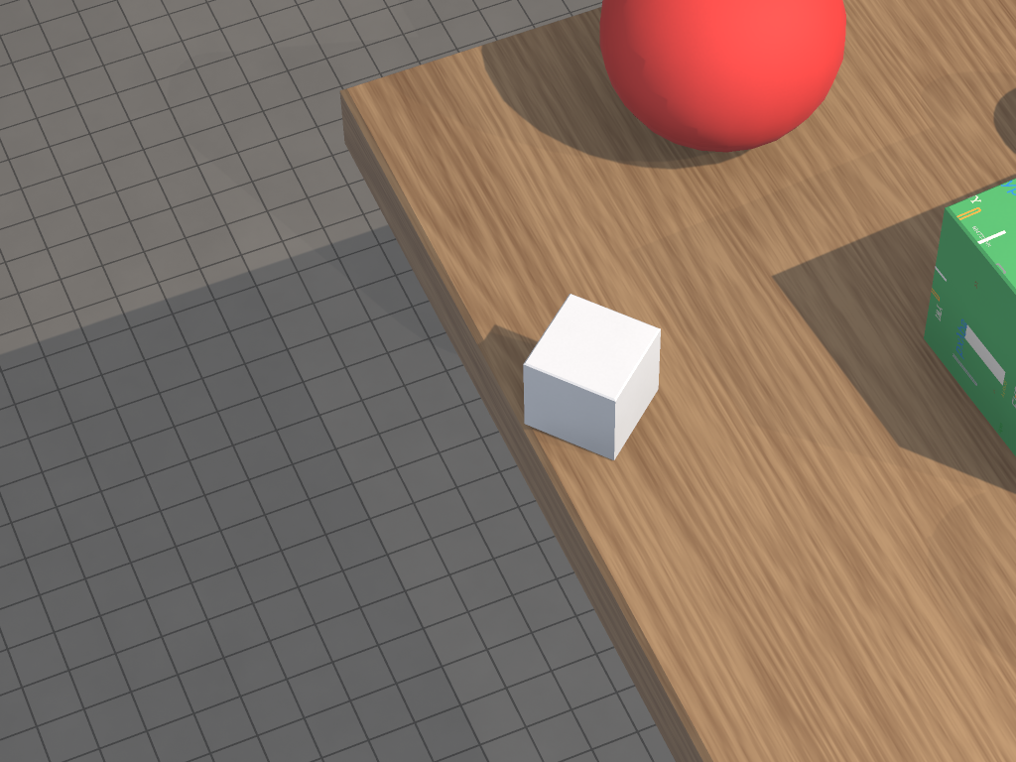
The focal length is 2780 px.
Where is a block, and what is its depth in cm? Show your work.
Location: (591, 376)
Edge pixels: (564, 440), (617, 312)
Size in the image = √((617 − 564)² + (440 − 312)²) = 139 px
Physical size ≈ 4.2 cm
Depth = focal length × physical size / size in the image = 2780 × 4.2 / 139 = 84.0 cm
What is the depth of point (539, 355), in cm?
82.2
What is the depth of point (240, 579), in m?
1.889
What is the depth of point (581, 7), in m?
2.217
